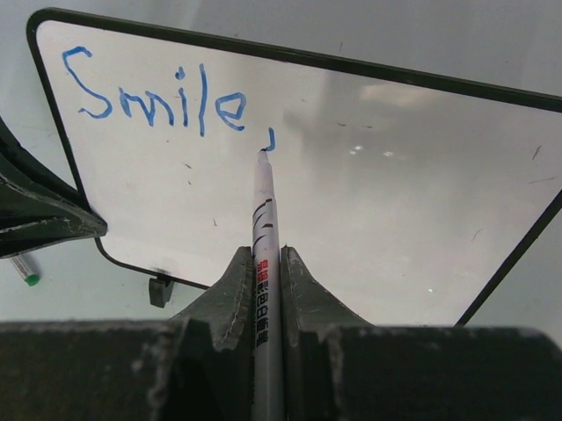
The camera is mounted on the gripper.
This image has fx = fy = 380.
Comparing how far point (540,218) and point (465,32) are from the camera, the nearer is point (540,218).
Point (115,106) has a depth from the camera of 21.6 centimeters.
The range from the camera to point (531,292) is 32.4 centimeters.
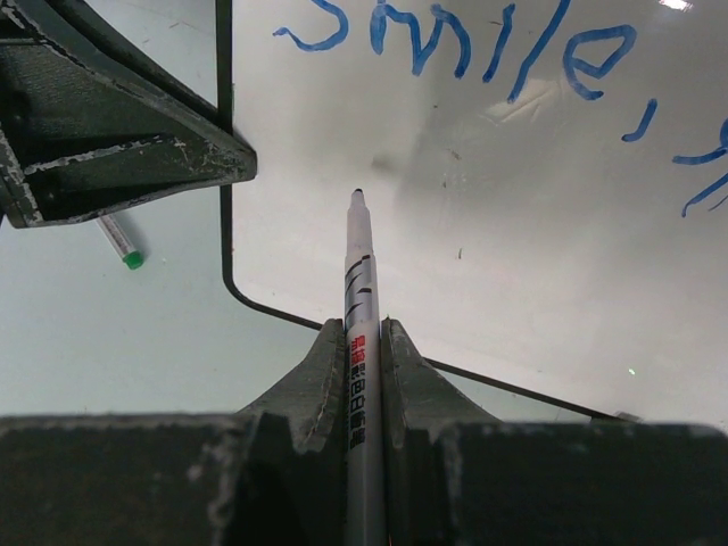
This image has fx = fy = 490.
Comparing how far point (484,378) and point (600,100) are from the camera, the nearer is point (600,100).
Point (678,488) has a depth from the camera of 3.1 centimeters.
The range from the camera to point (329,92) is 17.4 centimeters.
